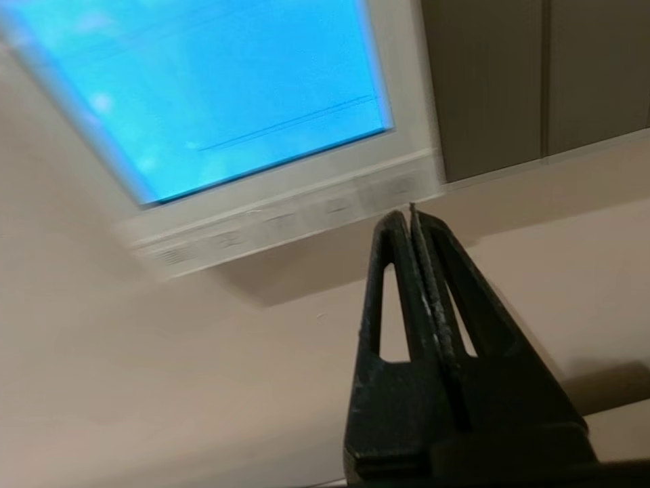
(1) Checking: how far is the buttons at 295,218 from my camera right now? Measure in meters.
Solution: Somewhere near 0.122 m.
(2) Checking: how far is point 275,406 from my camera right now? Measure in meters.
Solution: Somewhere near 0.250 m.
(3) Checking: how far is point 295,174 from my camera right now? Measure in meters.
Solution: Somewhere near 0.114 m.
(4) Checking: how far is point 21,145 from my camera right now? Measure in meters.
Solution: Somewhere near 0.142 m.
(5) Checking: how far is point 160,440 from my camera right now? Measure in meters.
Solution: Somewhere near 0.265 m.
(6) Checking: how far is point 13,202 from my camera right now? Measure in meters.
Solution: Somewhere near 0.156 m.
